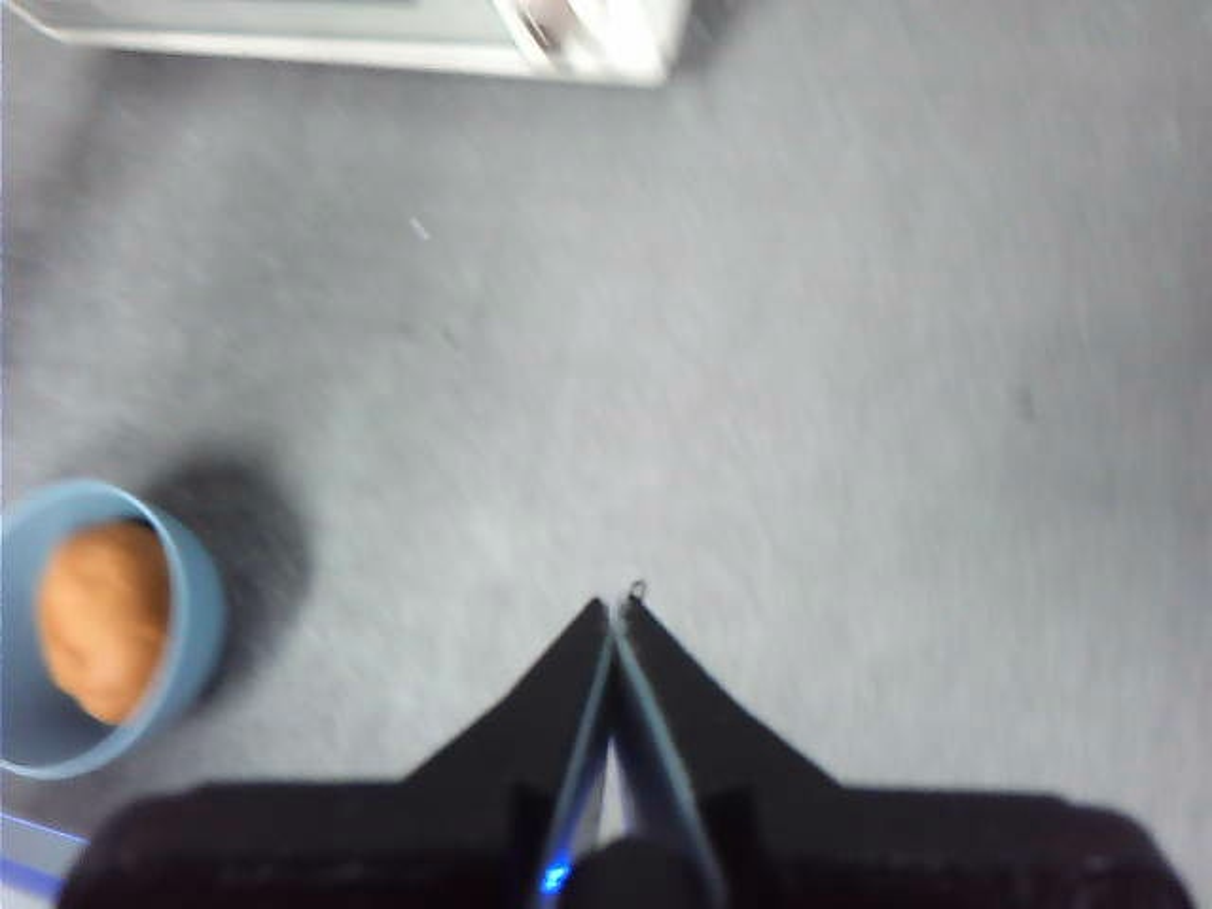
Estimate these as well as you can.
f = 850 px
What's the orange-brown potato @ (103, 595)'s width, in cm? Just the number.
5.7

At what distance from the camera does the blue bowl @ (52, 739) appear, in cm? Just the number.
36.4

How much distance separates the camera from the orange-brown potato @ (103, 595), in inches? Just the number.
13.8

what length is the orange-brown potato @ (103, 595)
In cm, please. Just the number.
8.1

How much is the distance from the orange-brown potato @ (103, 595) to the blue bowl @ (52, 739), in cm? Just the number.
7.2

